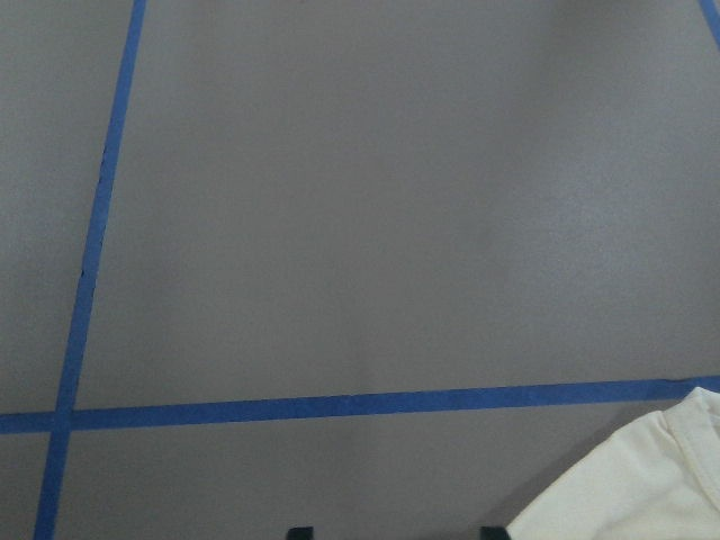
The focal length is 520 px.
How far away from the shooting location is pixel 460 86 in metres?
0.337

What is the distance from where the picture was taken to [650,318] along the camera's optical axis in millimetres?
268

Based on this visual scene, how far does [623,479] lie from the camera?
23.6cm

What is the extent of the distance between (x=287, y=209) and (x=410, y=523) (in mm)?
178

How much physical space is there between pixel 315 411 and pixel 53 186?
214 mm

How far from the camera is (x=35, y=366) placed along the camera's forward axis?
27.3 cm

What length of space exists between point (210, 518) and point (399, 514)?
86 millimetres

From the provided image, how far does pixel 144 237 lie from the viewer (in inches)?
11.88

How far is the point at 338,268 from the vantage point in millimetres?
288

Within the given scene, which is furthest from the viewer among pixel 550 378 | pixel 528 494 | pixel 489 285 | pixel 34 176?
pixel 34 176

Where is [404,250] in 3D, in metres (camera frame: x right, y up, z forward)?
(0.024, 0.013, 0.290)

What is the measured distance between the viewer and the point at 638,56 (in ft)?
1.116

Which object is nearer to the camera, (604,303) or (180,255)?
(604,303)

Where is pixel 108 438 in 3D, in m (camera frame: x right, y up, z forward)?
(-0.123, -0.081, 0.256)

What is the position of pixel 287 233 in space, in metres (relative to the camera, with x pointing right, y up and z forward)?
(-0.042, 0.023, 0.299)

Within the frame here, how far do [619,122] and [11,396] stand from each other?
1.229 feet

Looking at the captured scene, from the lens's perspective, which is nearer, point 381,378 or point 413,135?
point 381,378

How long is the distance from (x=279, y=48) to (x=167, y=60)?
7.7cm

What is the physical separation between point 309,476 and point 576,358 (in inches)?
5.61

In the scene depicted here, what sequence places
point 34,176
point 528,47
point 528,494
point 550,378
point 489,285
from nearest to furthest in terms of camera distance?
point 528,494, point 550,378, point 489,285, point 34,176, point 528,47

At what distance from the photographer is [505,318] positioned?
0.271 metres

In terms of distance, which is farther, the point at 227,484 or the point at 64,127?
the point at 64,127

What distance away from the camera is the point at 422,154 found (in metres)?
0.317
